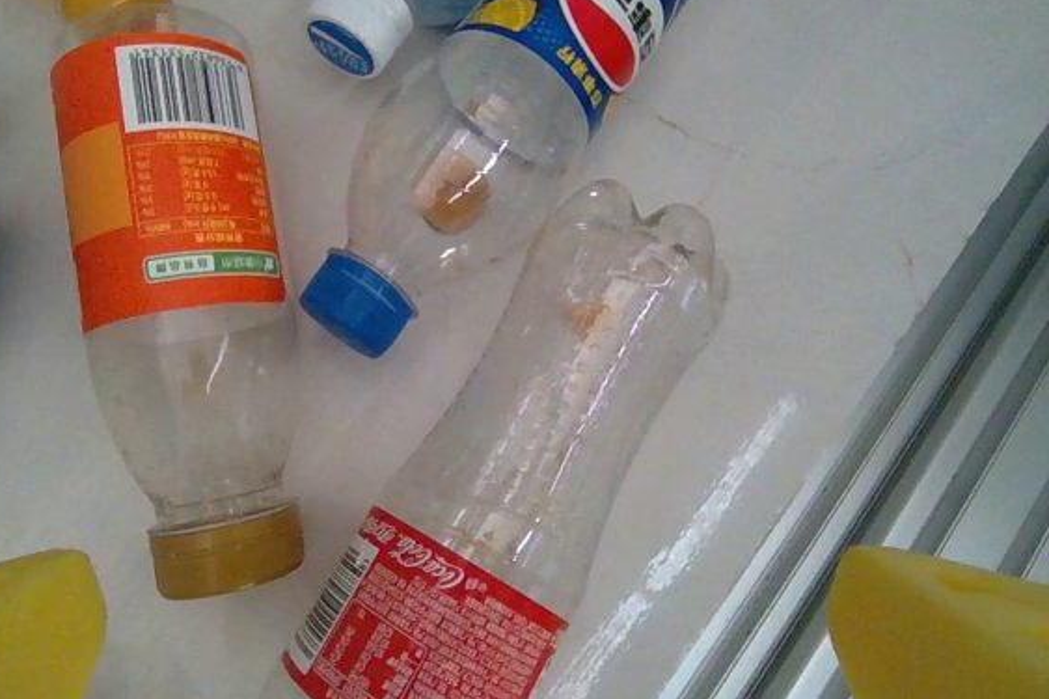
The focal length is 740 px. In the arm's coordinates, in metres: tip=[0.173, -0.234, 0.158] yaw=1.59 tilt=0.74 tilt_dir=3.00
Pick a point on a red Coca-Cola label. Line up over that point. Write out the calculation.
Red Coca-Cola label: pixel (422, 651)
Spot straight below the gripper: (415, 560)
Offset right in the picture ≈ 0.001 m
Offset up in the picture ≈ -0.020 m
Picture right, in the arm's axes = (cos(yaw), sin(yaw)) = (cos(1.59), sin(1.59)) = (-0.019, 1.000)
Picture up, in the arm's axes = (-sin(yaw), cos(yaw)) = (-1.000, -0.019)
Move = offset right × picture right + offset up × picture up = 0.001 × (-0.019, 1.000) + (-0.020) × (-1.000, -0.019) = (0.020, 0.001) m
Goal = tip + move = (0.173, -0.234) + (0.020, 0.001) = (0.193, -0.233) m
Distance to move = √(0.020² + 0.001²) = 0.02002 m
Lined up to begin with (within 0.02 m)? 0.02002 ≥ 0.02, so no
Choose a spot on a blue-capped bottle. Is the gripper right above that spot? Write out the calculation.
Blue-capped bottle: pixel (466, 155)
Spot straight below the gripper: (415, 560)
Offset right in the picture ≈ 0.015 m
Offset up in the picture ≈ 0.112 m
Picture right, in the arm's axes = (cos(yaw), sin(yaw)) = (cos(1.59), sin(1.59)) = (-0.019, 1.000)
Picture up, in the arm's axes = (-sin(yaw), cos(yaw)) = (-1.000, -0.019)
Move = offset right × picture right + offset up × picture up = 0.015 × (-0.019, 1.000) + 0.112 × (-1.000, -0.019) = (-0.112, 0.013) m
Goal = tip + move = (0.173, -0.234) + (-0.112, 0.013) = (0.061, -0.221) m
Distance to move = √((-0.112)² + 0.013²) = 0.113 m
Lined up (within 0.02 m)? 0.113 ≥ 0.02, so no
